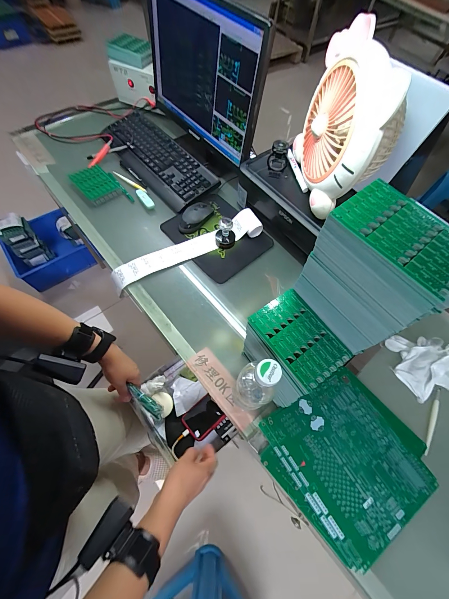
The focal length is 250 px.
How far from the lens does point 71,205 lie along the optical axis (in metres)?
0.739

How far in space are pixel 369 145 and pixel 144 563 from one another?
2.151ft

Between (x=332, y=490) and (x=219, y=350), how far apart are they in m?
0.361

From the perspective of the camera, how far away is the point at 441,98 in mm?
475

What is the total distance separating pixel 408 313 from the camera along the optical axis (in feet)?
0.778

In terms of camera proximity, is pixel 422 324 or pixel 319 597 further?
pixel 319 597

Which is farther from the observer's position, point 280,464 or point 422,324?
point 422,324

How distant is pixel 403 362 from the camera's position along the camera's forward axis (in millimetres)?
530

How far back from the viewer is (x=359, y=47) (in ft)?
1.375

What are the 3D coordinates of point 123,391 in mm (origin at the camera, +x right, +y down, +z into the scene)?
(-200, 184, 507)

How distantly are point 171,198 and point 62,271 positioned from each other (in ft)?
3.559

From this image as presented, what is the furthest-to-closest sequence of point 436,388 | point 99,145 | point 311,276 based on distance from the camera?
1. point 99,145
2. point 436,388
3. point 311,276

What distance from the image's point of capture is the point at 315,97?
529 mm

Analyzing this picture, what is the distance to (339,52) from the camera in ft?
1.487

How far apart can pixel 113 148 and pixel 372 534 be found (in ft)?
3.685

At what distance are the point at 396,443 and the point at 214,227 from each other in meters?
0.631

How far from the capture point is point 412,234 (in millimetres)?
240

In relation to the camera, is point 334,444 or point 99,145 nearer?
point 334,444

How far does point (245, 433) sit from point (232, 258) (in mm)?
408

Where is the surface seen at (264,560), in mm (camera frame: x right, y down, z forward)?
(166, 1078, 1007)

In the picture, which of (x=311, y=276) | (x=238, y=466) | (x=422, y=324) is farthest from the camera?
(x=238, y=466)

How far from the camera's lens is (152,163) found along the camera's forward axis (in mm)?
771

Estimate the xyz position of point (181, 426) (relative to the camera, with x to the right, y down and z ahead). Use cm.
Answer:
(-9.6, 29.0, 57.2)
